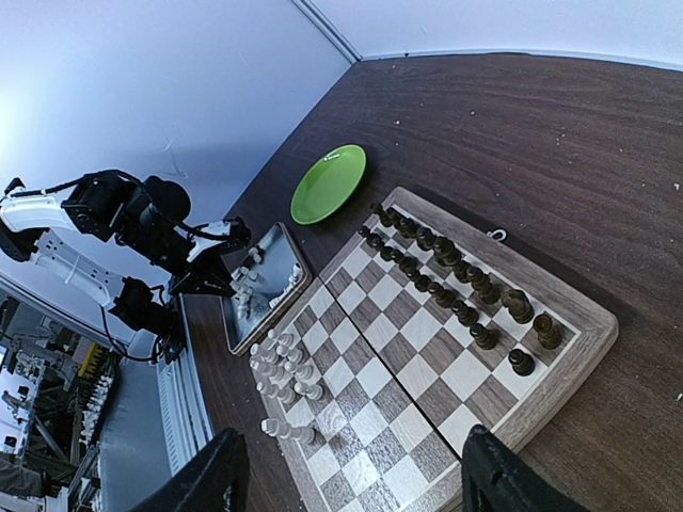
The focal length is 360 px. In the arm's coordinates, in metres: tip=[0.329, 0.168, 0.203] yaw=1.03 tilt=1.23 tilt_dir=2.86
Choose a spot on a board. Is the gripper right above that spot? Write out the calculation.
Board: pixel (456, 384)
Going straight down, the gripper lands at: (515, 473)
Offset right in the image ≈ -0.027 m
Offset up in the image ≈ 0.074 m
Image right, in the arm's axes = (cos(yaw), sin(yaw)) = (cos(1.03), sin(1.03)) = (0.515, 0.857)
Image up, in the arm's axes = (-sin(yaw), cos(yaw)) = (-0.857, 0.515)
Move = offset right × image right + offset up × image up = -0.027 × (0.515, 0.857) + 0.074 × (-0.857, 0.515) = (-0.077, 0.015) m
New position = tip + move = (0.329, 0.168) + (-0.077, 0.015) = (0.252, 0.183) m
Distance to move = √((-0.077)² + 0.015²) = 0.078 m
Lined up (within 0.02 m)? 0.078 ≥ 0.02, so no
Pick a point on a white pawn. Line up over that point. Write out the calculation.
White pawn: pixel (312, 392)
Going straight down, the gripper lands at: (515, 473)
Offset right in the image ≈ -0.167 m
Offset up in the image ≈ 0.103 m
Image right, in the arm's axes = (cos(yaw), sin(yaw)) = (cos(1.03), sin(1.03)) = (0.515, 0.857)
Image up, in the arm's axes = (-sin(yaw), cos(yaw)) = (-0.857, 0.515)
Move = offset right × image right + offset up × image up = -0.167 × (0.515, 0.857) + 0.103 × (-0.857, 0.515) = (-0.174, -0.090) m
New position = tip + move = (0.329, 0.168) + (-0.174, -0.090) = (0.155, 0.078) m
Distance to move = √((-0.174)² + (-0.090)²) = 0.196 m
Lined up before the move (within 0.02 m)? 0.196 ≥ 0.02, so no
